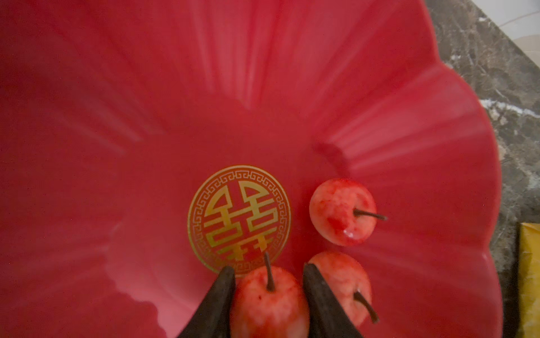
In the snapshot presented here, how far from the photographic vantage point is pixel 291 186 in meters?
0.12

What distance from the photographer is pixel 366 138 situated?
11.6cm

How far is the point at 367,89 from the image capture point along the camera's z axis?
105 millimetres

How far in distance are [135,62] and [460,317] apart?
0.19 m

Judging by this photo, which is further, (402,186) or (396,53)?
(402,186)

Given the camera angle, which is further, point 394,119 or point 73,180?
point 394,119

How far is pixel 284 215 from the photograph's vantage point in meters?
0.12

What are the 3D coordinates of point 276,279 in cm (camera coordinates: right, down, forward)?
(0.3, 4.6, 8.5)

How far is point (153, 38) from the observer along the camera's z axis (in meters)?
0.08

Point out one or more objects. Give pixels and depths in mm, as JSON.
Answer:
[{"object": "red flower-shaped fruit bowl", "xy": [262, 87], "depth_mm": 110}, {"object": "small pink-red fruit", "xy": [269, 304], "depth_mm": 75}]

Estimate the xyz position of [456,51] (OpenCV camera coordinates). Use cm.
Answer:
(16.6, -9.6, 16.7)

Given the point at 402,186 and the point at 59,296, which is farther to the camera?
the point at 402,186

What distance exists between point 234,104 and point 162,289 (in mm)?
102

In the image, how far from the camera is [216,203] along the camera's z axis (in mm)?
108

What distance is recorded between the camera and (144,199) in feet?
0.32

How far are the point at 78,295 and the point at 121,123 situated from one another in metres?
0.07

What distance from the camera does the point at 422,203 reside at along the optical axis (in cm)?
10.8

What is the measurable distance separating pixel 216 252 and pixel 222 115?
73 millimetres
